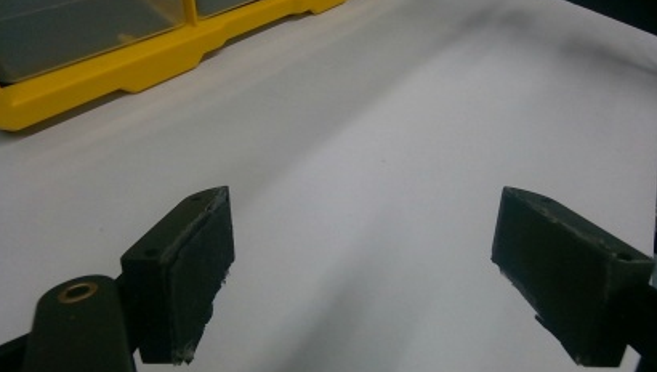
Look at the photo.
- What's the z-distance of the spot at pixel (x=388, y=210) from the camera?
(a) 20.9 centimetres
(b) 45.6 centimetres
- (a)
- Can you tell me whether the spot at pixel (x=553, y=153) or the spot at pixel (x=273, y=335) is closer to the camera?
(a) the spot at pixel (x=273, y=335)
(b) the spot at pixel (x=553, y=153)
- (a)
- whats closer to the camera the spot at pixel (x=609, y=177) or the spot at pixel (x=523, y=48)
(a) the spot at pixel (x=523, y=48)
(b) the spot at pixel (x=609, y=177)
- (b)
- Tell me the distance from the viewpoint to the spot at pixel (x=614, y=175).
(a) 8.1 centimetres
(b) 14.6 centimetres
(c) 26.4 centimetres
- (c)
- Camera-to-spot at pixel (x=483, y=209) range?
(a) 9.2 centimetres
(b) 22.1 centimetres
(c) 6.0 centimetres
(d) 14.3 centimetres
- (b)
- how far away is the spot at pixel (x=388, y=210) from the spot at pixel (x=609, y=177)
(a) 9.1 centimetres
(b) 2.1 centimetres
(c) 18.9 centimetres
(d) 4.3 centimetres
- (c)
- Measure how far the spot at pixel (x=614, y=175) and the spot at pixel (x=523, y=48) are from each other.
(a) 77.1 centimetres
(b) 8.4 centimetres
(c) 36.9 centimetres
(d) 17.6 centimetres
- (d)
